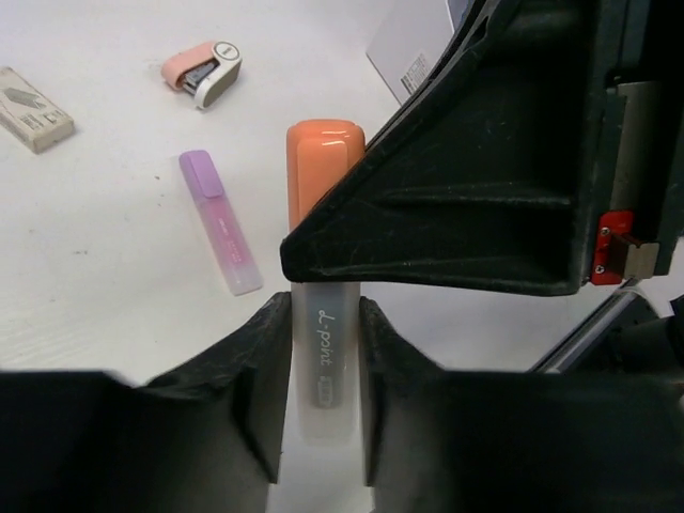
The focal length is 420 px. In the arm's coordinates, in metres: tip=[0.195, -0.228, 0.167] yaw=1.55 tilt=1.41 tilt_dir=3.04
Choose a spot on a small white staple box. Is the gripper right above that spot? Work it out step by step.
Small white staple box: pixel (39, 123)
Where the gripper would land: (325, 307)
Error right in the image ≈ -0.150 m
Error up in the image ≈ 0.153 m
Image right, in the arm's axes = (cos(yaw), sin(yaw)) = (cos(1.55), sin(1.55)) = (0.021, 1.000)
Image up, in the arm's axes = (-sin(yaw), cos(yaw)) = (-1.000, 0.021)
Move = error right × image right + error up × image up = -0.150 × (0.021, 1.000) + 0.153 × (-1.000, 0.021) = (-0.156, -0.147) m
Target = tip + move = (0.195, -0.228) + (-0.156, -0.147) = (0.039, -0.375) m
Length of the move = √((-0.156)² + (-0.147)²) = 0.214 m
Lined up (within 0.02 m)? 0.214 ≥ 0.02, so no
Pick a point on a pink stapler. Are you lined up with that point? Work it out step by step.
Pink stapler: pixel (203, 70)
Where the gripper would land: (325, 307)
Error right in the image ≈ -0.061 m
Error up in the image ≈ 0.246 m
Image right, in the arm's axes = (cos(yaw), sin(yaw)) = (cos(1.55), sin(1.55)) = (0.021, 1.000)
Image up, in the arm's axes = (-sin(yaw), cos(yaw)) = (-1.000, 0.021)
Move = error right × image right + error up × image up = -0.061 × (0.021, 1.000) + 0.246 × (-1.000, 0.021) = (-0.247, -0.056) m
Target = tip + move = (0.195, -0.228) + (-0.247, -0.056) = (-0.052, -0.284) m
Length of the move = √((-0.247)² + (-0.056)²) = 0.253 m
Lined up (within 0.02 m)? 0.253 ≥ 0.02, so no
